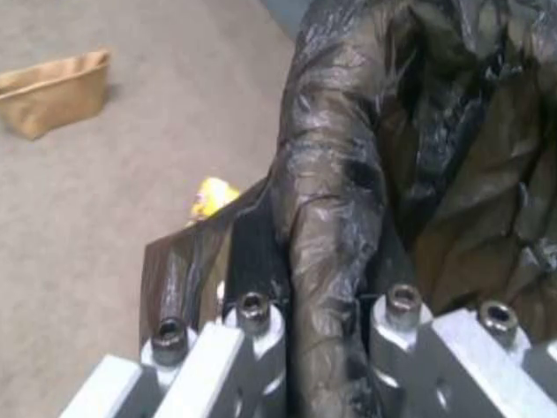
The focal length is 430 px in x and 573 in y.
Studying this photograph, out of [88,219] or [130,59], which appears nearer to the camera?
[88,219]

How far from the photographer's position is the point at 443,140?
0.603ft

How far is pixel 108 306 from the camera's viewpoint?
1.935 feet

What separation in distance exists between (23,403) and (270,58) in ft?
2.221

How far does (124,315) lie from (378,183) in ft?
1.725

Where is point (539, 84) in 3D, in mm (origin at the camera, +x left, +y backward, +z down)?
(-106, -177, -38)

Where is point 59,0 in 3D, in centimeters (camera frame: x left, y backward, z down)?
(47.1, -90.6, -33.7)

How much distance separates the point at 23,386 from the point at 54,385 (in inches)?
1.34

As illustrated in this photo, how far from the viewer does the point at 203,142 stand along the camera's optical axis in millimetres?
775

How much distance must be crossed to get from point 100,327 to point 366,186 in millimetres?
527

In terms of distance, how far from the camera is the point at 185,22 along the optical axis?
0.952 metres

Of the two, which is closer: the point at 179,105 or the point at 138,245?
the point at 138,245

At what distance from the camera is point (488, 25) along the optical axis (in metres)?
0.172

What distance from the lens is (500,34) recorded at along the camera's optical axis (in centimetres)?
17.4

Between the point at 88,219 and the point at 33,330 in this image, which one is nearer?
the point at 33,330

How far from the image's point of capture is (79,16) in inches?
34.89

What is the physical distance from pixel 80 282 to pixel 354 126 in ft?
1.828

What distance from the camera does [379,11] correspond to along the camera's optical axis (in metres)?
0.153

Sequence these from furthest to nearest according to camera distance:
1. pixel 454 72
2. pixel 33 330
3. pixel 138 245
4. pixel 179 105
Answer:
pixel 179 105 → pixel 138 245 → pixel 33 330 → pixel 454 72

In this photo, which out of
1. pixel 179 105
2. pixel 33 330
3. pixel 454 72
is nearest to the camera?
pixel 454 72

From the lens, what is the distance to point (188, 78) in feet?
2.798

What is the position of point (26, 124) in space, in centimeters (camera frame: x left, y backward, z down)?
(41.8, -70.0, -10.5)
